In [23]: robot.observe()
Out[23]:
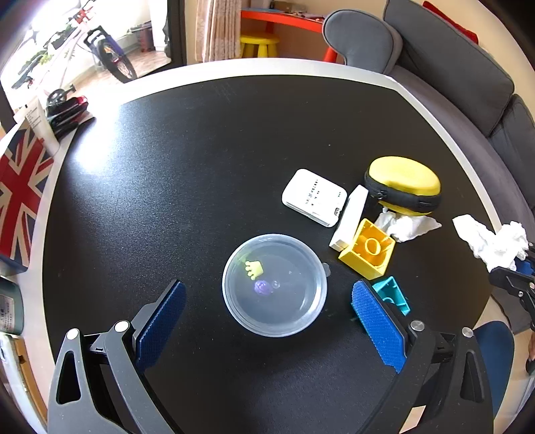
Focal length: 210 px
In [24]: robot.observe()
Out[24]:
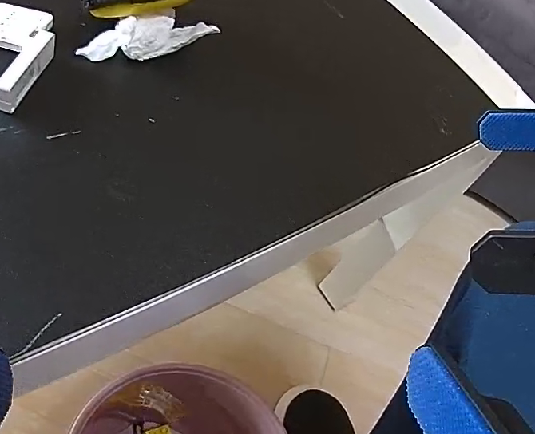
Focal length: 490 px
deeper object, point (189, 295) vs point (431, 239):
point (431, 239)
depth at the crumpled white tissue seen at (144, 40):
280 millimetres
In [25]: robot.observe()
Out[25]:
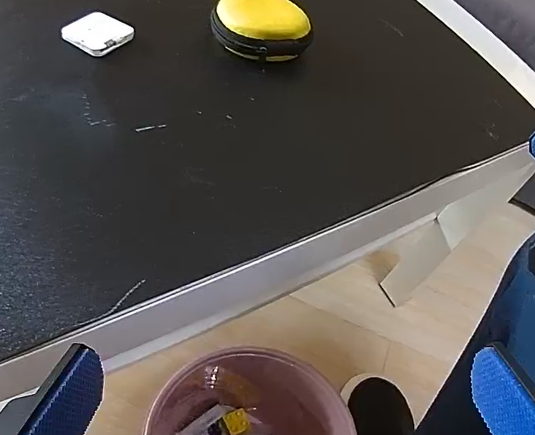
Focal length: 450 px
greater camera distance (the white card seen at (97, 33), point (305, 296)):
point (305, 296)
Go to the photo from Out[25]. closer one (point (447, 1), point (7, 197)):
point (7, 197)
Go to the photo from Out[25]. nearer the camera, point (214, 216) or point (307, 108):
point (214, 216)
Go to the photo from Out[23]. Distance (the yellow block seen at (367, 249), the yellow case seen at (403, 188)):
55 millimetres
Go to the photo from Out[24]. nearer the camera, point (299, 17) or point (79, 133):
point (79, 133)
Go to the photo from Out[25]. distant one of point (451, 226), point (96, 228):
point (451, 226)
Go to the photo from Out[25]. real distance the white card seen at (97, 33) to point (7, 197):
148 millimetres
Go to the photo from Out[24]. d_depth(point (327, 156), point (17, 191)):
81 millimetres
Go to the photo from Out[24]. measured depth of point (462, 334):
303 millimetres
